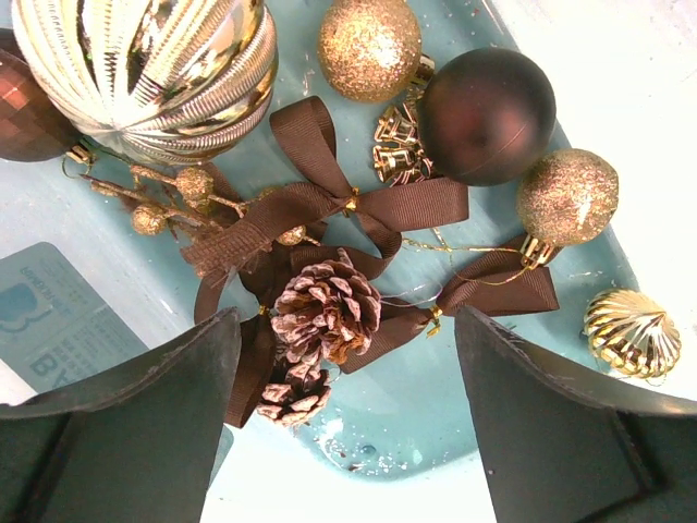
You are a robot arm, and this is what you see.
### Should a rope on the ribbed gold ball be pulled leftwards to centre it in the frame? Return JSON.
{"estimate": "no"}

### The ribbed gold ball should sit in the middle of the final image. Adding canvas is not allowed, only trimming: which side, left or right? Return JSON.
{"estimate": "right"}

